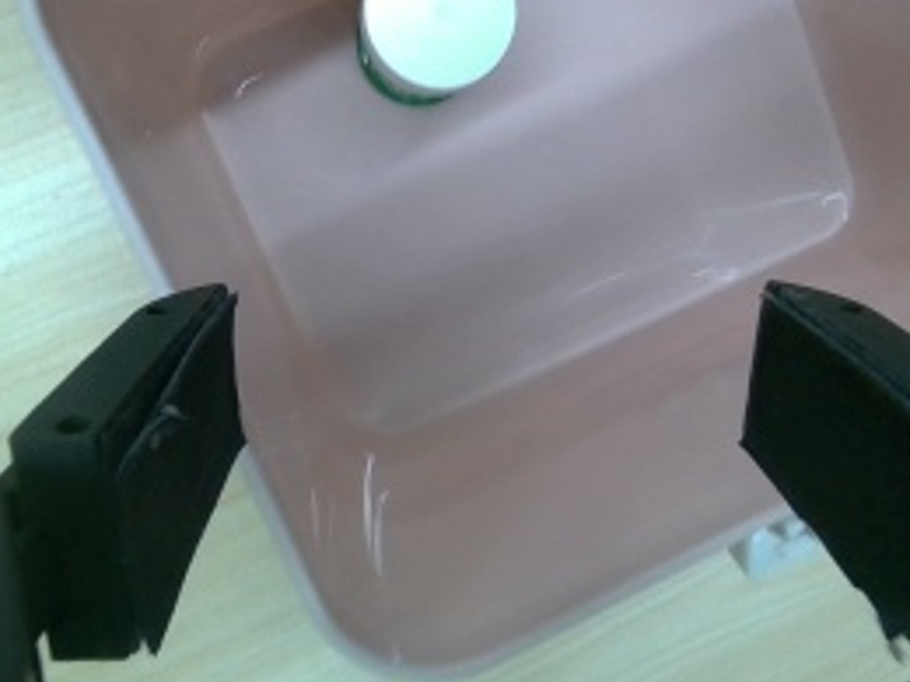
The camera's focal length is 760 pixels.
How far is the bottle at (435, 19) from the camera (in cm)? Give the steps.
Physical size ≈ 4.1 cm
Edges: (358, 19), (516, 19)
Size in the image = 516 - 358 = 158 px
Depth = focal length × physical size / size in the image = 760 × 4.1 / 158 = 19.7 cm
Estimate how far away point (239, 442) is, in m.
0.104
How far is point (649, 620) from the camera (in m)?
0.288
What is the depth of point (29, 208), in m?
0.239
